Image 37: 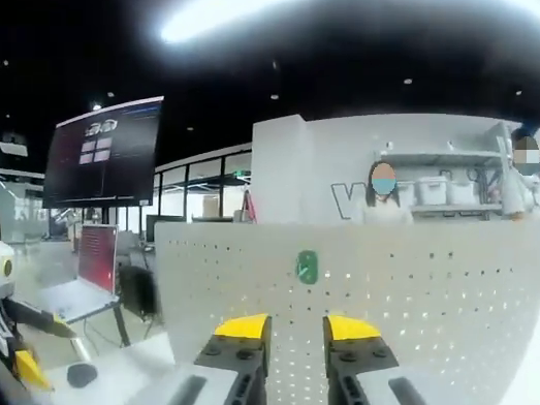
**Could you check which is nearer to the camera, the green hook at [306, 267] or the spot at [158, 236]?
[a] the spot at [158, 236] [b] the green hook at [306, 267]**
b

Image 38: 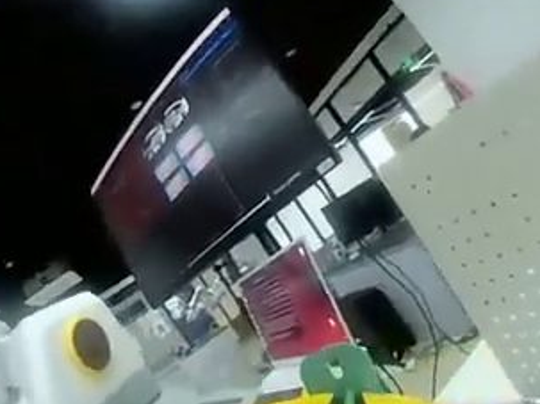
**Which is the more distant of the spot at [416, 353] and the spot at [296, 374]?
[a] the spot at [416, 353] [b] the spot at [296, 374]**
a

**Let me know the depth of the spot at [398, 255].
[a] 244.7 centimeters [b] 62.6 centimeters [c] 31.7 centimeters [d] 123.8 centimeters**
a

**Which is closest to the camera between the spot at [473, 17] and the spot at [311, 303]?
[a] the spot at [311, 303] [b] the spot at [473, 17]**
a

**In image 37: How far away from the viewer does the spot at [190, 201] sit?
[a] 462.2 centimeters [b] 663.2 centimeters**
a

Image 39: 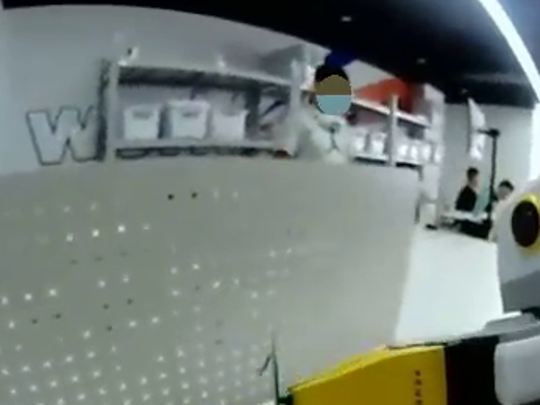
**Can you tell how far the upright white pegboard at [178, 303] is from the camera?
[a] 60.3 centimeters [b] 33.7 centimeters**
b

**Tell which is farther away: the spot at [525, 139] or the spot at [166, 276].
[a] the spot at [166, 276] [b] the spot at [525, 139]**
b

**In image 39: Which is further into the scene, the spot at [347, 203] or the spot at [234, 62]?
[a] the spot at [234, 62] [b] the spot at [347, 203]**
a

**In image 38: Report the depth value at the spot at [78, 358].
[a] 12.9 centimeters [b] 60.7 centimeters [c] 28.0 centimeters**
a

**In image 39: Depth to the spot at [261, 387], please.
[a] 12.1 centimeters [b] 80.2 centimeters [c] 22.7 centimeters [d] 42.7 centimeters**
d

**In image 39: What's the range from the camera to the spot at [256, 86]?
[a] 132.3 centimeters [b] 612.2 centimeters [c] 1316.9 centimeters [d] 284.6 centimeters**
d

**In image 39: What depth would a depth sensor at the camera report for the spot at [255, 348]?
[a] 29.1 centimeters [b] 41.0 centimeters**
b

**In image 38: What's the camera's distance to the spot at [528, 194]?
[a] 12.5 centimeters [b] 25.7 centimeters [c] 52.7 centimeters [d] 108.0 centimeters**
b

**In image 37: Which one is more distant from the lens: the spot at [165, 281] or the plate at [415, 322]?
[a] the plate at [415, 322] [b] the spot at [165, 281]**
b

